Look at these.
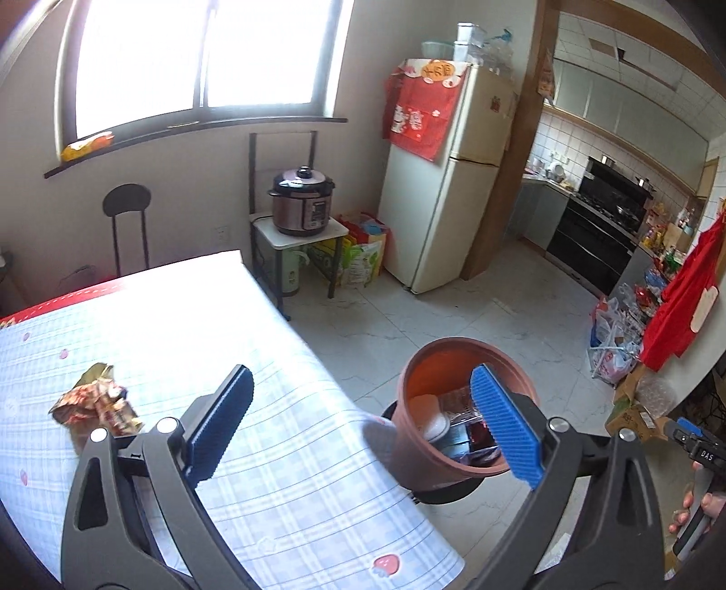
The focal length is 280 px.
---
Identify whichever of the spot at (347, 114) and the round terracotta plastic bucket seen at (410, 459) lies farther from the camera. Probably the spot at (347, 114).
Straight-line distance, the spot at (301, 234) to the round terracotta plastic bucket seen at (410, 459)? They're about 1.03 meters apart.
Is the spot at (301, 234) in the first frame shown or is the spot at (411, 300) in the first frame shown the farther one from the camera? The spot at (411, 300) in the first frame shown sits farther back.
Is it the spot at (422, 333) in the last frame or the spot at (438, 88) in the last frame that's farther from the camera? Farther: the spot at (422, 333) in the last frame
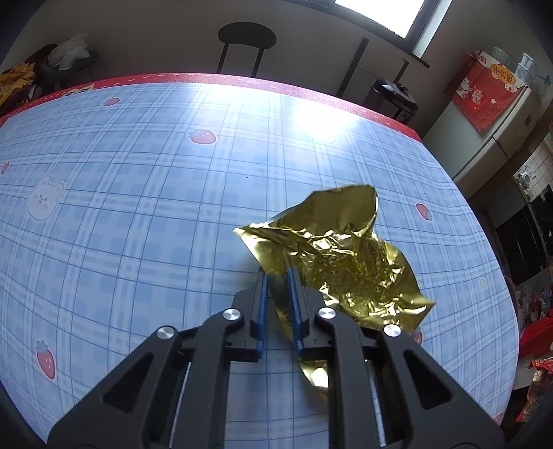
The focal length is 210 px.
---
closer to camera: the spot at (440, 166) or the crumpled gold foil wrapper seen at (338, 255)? The crumpled gold foil wrapper seen at (338, 255) is in front.
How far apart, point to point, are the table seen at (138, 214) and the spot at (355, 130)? Estimated: 0.29 meters.
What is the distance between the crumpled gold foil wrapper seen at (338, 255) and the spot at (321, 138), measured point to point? About 0.16 meters, straight-line.
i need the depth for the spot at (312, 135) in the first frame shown 1.30 meters, roughly.
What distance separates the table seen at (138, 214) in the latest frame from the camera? Its depth is about 0.14 meters.
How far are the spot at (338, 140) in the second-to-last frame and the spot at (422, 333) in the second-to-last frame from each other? Close to 1.17 meters.
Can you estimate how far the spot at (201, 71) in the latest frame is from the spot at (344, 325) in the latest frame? It's about 1.17 meters.
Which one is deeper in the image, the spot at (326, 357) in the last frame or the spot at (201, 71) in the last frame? It's the spot at (201, 71) in the last frame.
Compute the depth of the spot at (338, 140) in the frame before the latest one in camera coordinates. Estimated at 1.40 meters.
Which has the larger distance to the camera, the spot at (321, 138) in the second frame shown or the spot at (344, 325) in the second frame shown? The spot at (321, 138) in the second frame shown is further.
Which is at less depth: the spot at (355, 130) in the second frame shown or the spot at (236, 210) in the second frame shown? Closer: the spot at (236, 210) in the second frame shown
